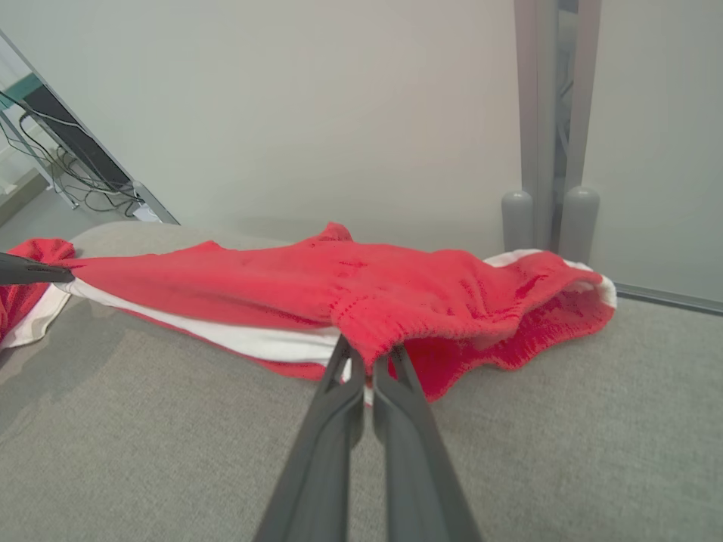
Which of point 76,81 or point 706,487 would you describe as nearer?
point 706,487

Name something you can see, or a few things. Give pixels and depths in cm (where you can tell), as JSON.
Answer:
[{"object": "pale wall", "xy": [333, 113], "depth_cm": 53.2}, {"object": "table", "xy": [559, 453], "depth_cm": 18.4}, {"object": "garment", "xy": [302, 294]}]

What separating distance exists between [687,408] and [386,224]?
20.93 inches

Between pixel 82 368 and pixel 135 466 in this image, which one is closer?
pixel 135 466

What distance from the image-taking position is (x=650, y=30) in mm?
315

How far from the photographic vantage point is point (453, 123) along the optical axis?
46.7 centimetres

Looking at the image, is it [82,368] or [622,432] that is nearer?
[622,432]

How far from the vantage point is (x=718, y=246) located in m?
0.441

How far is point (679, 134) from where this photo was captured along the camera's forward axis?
1.209 feet

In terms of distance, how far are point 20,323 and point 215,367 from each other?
0.847 ft

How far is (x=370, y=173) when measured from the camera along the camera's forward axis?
0.597 meters

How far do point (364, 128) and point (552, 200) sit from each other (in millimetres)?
278

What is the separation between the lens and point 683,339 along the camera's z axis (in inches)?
8.35

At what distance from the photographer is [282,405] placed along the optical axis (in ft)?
0.757

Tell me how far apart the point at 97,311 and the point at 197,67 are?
0.430 metres

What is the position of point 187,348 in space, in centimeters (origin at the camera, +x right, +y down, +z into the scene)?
(-13.4, 5.9, 28.4)

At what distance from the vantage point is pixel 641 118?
0.374 meters

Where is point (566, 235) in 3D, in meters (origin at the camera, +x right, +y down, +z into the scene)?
(0.296, -0.051, 0.538)
